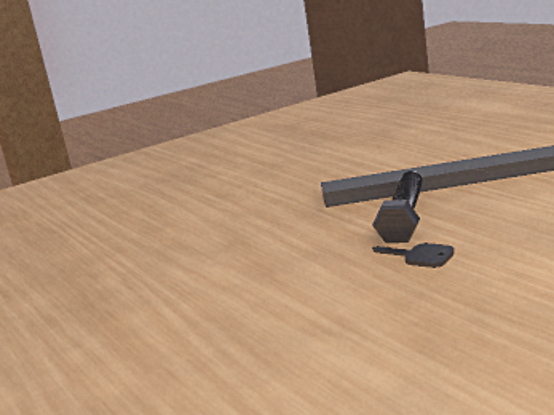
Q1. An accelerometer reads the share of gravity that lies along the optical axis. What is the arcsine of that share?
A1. 20 degrees

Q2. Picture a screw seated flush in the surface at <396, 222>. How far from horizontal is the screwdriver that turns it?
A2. 0 degrees

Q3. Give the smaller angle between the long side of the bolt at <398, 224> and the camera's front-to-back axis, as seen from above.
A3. 21 degrees

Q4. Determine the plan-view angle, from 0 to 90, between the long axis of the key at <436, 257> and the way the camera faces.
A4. 52 degrees

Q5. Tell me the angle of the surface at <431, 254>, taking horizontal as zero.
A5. 1 degree

